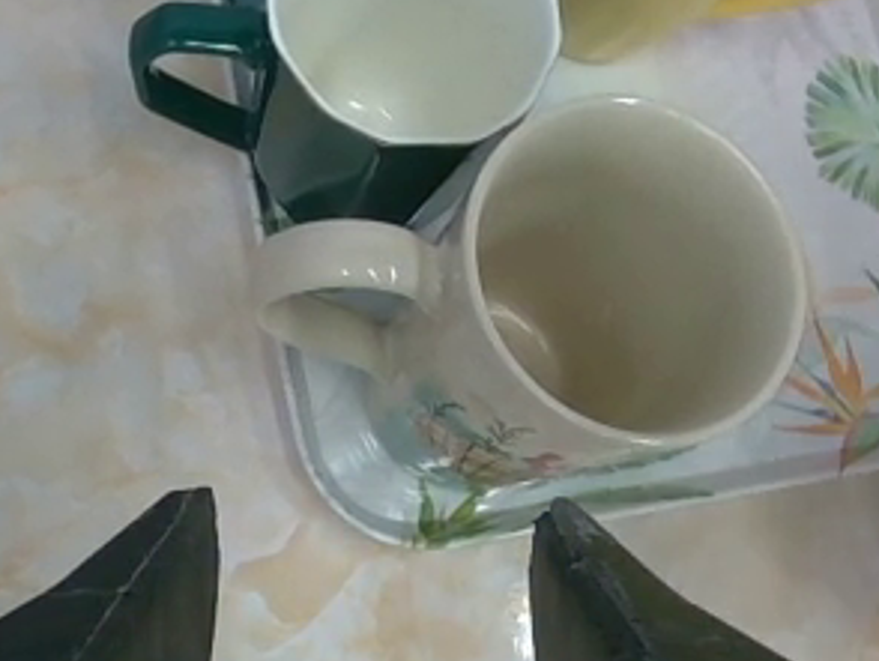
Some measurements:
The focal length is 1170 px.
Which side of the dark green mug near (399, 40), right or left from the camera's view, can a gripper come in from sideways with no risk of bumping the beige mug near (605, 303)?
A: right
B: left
B
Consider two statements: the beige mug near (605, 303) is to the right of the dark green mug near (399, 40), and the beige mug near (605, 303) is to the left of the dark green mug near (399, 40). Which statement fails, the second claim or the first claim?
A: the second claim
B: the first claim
A
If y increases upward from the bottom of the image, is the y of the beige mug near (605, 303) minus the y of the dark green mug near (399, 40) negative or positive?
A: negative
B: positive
A
